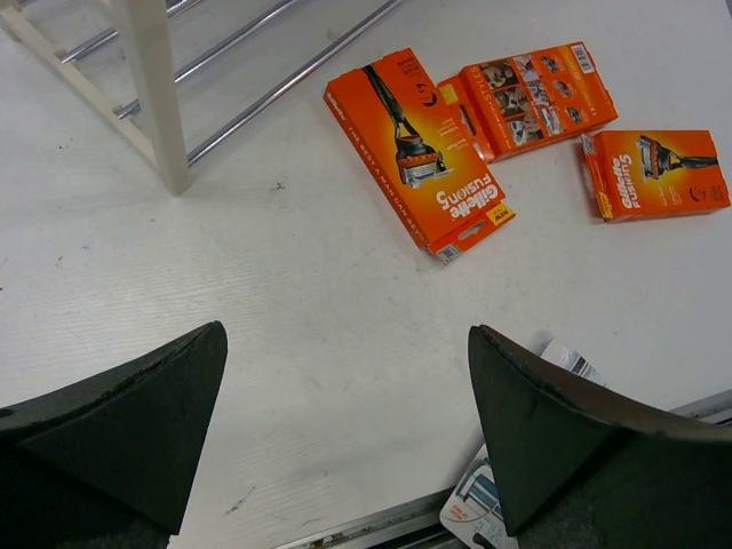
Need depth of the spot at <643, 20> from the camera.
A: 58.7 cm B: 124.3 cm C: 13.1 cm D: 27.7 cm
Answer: A
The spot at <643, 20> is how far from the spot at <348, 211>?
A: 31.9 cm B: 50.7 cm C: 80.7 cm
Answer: B
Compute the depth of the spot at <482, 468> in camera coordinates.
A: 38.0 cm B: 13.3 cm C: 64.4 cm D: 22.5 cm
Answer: A
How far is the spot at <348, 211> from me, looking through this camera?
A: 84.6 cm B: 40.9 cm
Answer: B
